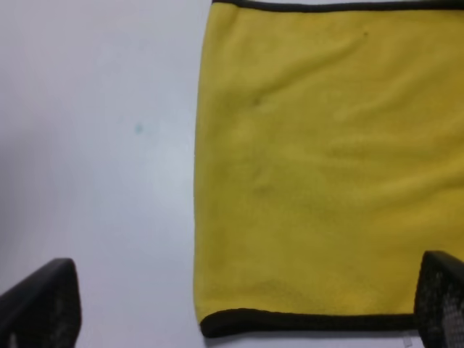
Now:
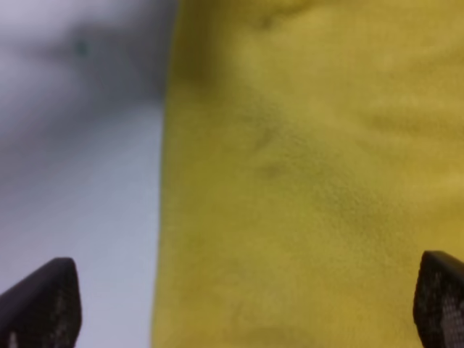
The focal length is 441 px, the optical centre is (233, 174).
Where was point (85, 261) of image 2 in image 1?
[152, 246]
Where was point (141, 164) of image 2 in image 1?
[179, 190]
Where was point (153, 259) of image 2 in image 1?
[190, 242]
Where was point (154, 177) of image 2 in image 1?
[187, 197]
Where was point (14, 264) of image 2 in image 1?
[113, 251]
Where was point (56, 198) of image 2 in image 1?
[133, 213]
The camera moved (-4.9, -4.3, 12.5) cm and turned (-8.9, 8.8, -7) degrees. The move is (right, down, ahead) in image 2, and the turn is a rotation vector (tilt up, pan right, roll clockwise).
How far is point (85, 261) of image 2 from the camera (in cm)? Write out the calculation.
In image 1: (152, 246)
Lens distortion: small
Without the rotation = (152, 246) rotated by (8.9, -8.8, 7) degrees = (76, 164)
Shift in y = 164 - 261 = -97 px
Pixels from centre = 164 - 174 = -10 px
Depth = (focal length * move down - pixels from centre * move ahead) / shift = (441 * (-4.3) - (-10) * 12.5) / (-97) = (-1896.3 - (-125)) / (-97) = -1771.3 / (-97) = 18.3 cm
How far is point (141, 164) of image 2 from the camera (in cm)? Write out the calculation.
In image 1: (179, 190)
Lens distortion: small
Without the rotation = (179, 190) rotated by (8.9, -8.8, 7) degrees = (110, 109)
Shift in y = 109 - 164 = -55 px
Pixels from centre = 109 - 174 = -65 px
Depth = (focal length * move down - pixels from centre * move ahead) / shift = (441 * (-4.3) - (-65) * 12.5) / (-55) = (-1896.3 - (-812.5)) / (-55) = -1083.8 / (-55) = 19.7 cm
